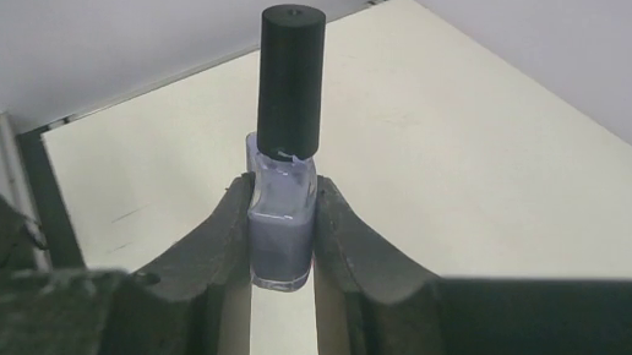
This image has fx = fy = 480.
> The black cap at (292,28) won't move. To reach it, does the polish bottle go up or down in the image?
Up
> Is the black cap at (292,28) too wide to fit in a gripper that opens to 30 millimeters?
Nope
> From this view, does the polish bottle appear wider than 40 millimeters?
Nope
